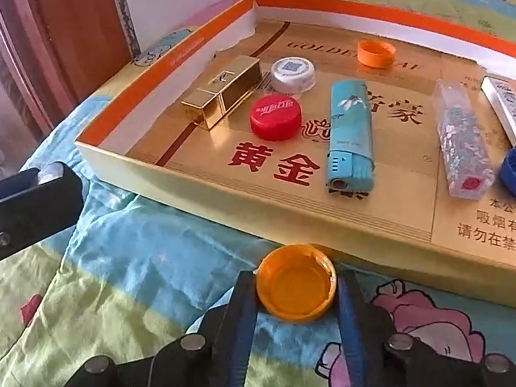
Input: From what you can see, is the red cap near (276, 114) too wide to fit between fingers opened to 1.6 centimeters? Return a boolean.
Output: true
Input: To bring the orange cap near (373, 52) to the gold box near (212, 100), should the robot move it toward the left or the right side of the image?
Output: left
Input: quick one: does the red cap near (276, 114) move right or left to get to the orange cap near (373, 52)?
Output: right
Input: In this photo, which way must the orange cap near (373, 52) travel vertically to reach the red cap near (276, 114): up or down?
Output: down
